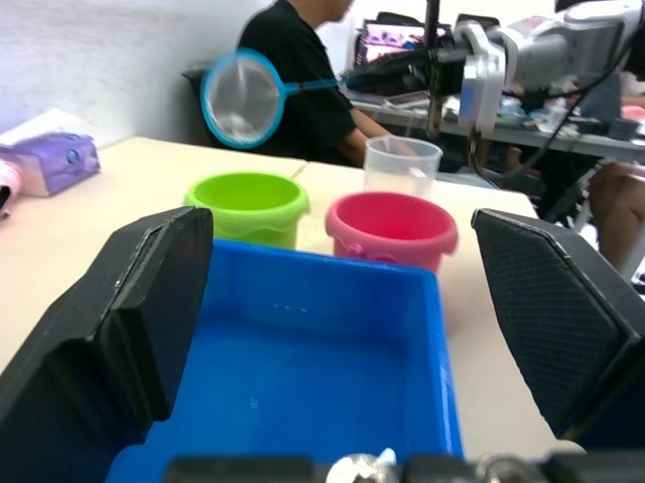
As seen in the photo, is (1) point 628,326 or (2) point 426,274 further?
(2) point 426,274

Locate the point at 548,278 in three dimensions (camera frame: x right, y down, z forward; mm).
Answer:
(40, 7, 70)

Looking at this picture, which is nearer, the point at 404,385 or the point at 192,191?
the point at 404,385

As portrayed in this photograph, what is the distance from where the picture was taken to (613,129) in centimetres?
105.4

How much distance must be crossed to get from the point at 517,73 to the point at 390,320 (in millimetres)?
244

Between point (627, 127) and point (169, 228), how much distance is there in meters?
1.299

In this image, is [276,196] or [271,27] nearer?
[276,196]

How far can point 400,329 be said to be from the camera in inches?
12.53

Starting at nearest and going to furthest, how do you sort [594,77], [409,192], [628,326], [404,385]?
[628,326] < [404,385] < [594,77] < [409,192]

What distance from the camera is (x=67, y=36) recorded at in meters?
0.699

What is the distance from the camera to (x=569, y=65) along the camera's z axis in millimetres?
354

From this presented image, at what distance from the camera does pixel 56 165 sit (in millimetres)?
573

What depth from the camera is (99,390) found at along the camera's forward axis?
0.197 ft

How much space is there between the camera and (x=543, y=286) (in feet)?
0.235

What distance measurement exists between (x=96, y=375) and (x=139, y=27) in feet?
3.197

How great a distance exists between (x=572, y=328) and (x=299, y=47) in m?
0.973

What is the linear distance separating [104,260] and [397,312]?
0.895ft

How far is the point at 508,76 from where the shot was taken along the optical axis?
34.8 centimetres

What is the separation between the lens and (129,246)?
0.227ft

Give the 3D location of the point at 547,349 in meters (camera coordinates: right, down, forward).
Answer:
(0.040, 0.020, 0.070)

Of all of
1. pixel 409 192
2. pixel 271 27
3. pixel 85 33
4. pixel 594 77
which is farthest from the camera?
pixel 271 27

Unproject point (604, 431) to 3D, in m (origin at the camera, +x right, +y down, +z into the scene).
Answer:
(0.045, 0.031, 0.062)
